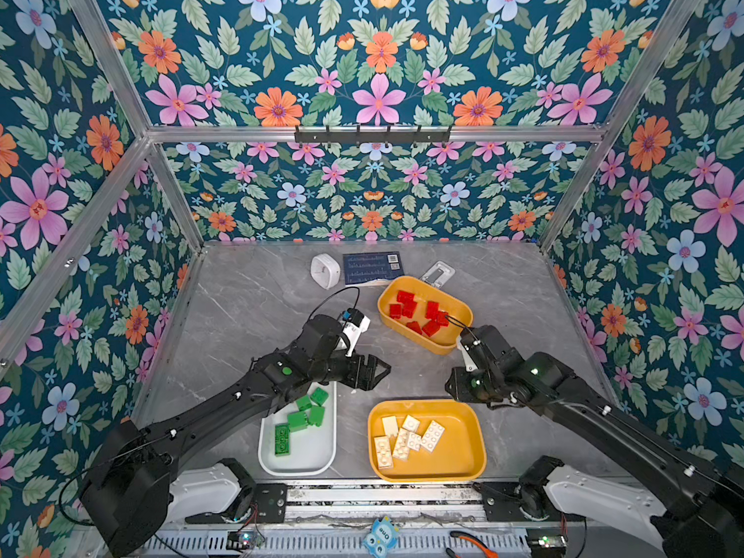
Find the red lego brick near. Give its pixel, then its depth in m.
(429, 327), 1.009 m
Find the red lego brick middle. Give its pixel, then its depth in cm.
(432, 307), 103.5 cm
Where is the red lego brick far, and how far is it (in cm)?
(406, 299), 105.2 cm
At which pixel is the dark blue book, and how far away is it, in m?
(360, 269), 1.139 m
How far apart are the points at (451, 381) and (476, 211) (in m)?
0.61
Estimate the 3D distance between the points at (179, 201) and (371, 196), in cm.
57.8
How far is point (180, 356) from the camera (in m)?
0.97
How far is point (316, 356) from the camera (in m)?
0.63
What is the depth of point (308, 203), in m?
1.14
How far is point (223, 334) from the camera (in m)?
1.01
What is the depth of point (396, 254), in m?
1.18
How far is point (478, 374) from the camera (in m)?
0.67
